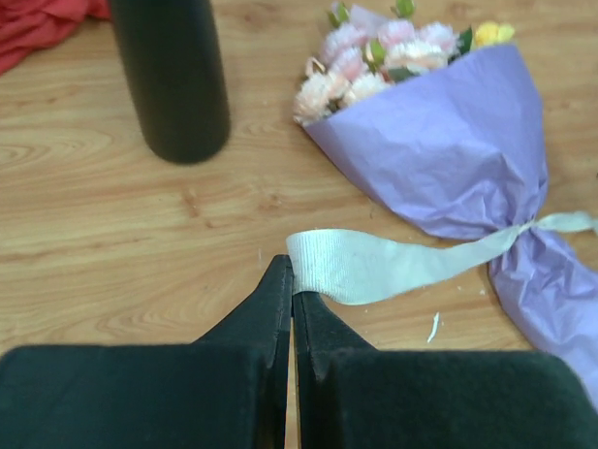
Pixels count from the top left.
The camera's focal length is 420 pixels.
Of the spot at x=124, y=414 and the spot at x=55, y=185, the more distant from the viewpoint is the spot at x=55, y=185.
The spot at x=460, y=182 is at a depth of 433 mm.
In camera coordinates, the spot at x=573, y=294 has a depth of 427 mm.
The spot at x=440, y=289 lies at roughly 452 mm from the camera.
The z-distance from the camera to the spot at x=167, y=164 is 467 mm.
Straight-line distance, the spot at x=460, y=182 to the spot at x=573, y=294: 163 mm.
